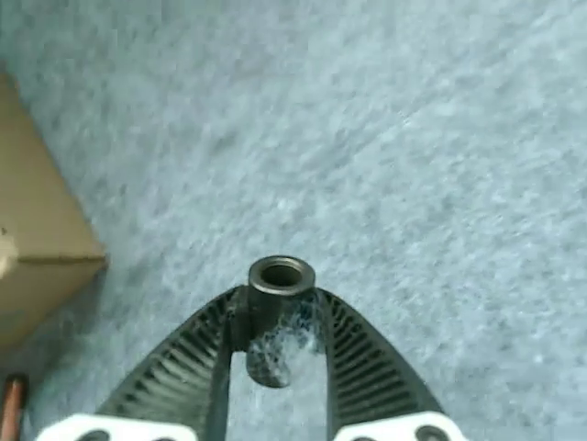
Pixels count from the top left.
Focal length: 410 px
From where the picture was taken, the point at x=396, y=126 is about 17 cm away.
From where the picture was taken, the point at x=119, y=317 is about 20 cm away.
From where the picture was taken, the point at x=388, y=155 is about 17 cm away.
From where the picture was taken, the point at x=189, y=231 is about 19 cm away.
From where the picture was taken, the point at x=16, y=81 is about 22 cm away.
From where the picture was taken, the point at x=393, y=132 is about 17 cm away.
